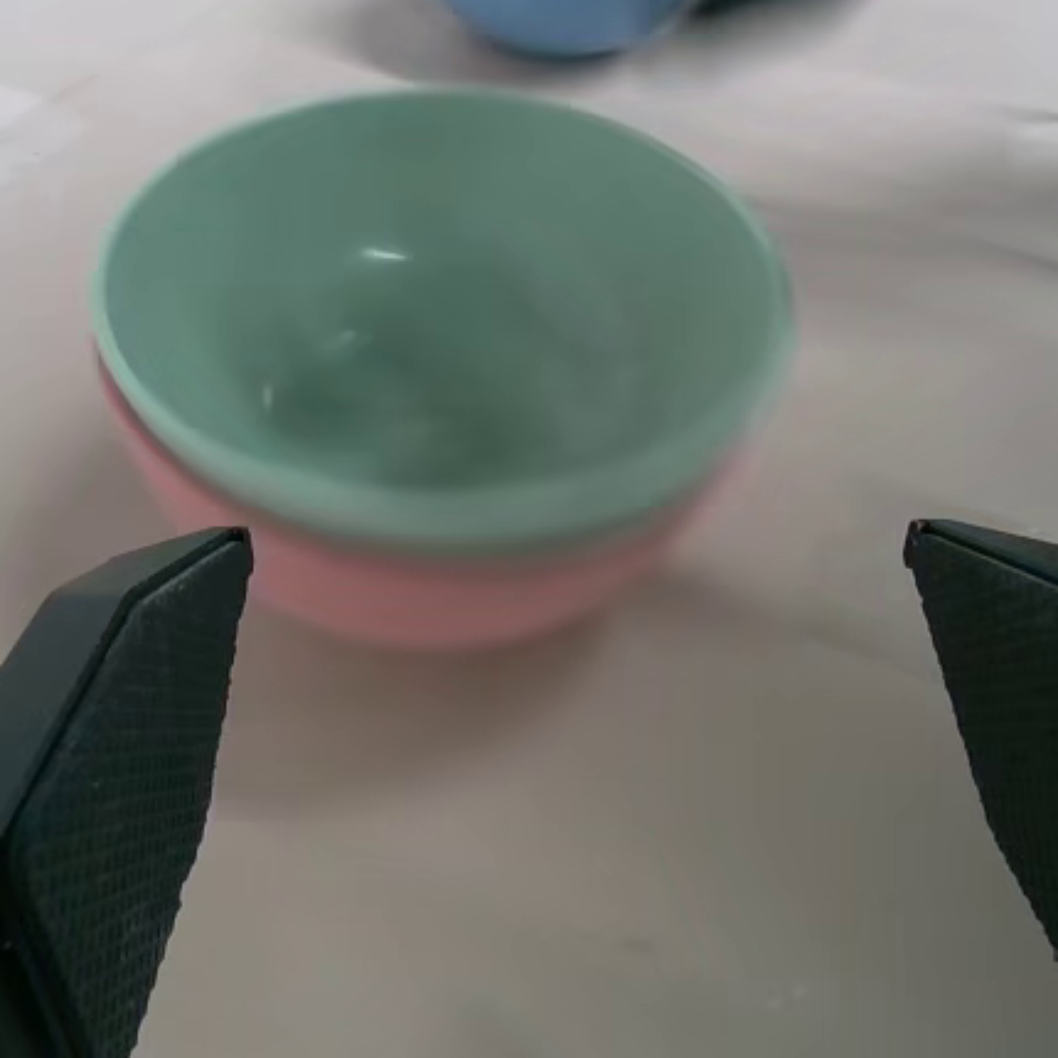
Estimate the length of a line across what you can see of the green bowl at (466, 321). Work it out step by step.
Real span ≈ 13.3 cm
Edges: (94, 321), (791, 321)
Apparent span = 791 - 94 = 697 px
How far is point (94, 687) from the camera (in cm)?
6.6
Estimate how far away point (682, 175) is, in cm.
21.9
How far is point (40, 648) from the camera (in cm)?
7.1
